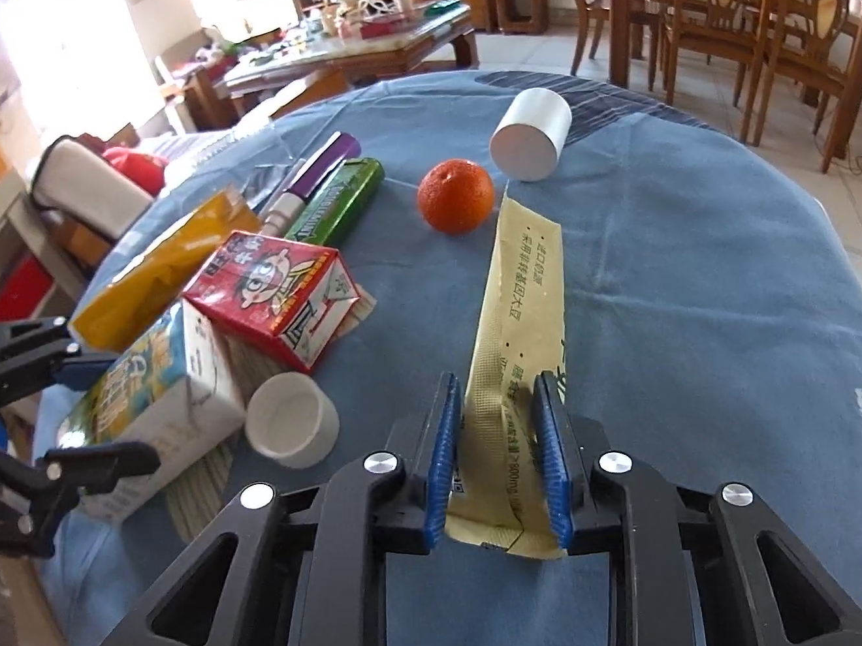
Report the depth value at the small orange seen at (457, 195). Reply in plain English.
The small orange seen at (457, 195) sits about 17.5cm away.
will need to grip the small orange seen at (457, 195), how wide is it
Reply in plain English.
Close to 3.6cm.
